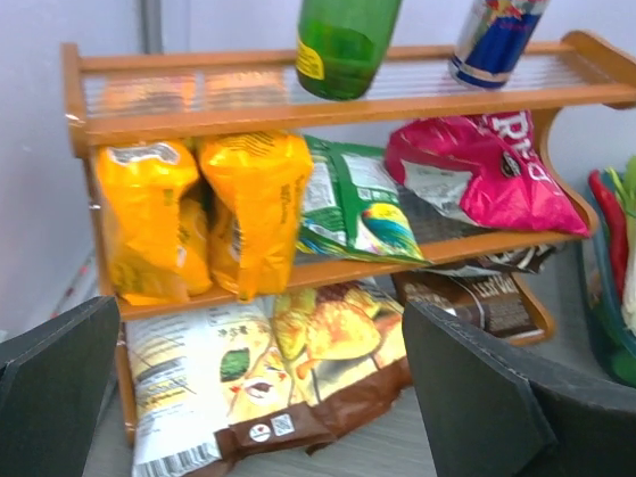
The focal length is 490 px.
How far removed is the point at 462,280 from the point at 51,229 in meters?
0.480

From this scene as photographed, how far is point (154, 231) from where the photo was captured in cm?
30.1

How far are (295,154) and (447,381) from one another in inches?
10.03

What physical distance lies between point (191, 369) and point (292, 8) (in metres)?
0.504

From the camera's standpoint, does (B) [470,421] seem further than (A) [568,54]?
No

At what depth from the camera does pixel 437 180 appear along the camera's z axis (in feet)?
1.627

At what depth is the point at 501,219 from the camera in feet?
1.609

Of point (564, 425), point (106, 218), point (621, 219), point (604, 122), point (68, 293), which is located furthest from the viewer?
point (604, 122)

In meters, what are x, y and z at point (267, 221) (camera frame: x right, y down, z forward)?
(-0.035, -0.012, 0.337)

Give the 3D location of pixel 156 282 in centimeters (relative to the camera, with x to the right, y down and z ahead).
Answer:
(-11.5, 3.2, 34.0)

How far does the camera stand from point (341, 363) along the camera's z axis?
463 mm

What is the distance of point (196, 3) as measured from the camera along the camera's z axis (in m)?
0.679

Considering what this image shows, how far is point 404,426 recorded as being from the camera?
0.512m

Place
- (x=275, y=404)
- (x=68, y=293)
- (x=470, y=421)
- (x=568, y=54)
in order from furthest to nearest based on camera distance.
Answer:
(x=68, y=293) → (x=568, y=54) → (x=275, y=404) → (x=470, y=421)

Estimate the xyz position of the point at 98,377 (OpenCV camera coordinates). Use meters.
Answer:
(-0.059, 0.037, 0.126)

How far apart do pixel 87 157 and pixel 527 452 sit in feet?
0.984

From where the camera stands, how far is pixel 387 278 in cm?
57.4

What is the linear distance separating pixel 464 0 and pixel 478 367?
0.651 metres

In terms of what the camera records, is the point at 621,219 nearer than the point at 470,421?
No

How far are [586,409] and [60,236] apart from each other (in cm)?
60.8

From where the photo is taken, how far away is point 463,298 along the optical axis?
56.1 centimetres

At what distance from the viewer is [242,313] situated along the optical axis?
43.7 cm

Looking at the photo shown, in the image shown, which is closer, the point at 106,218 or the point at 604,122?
the point at 106,218
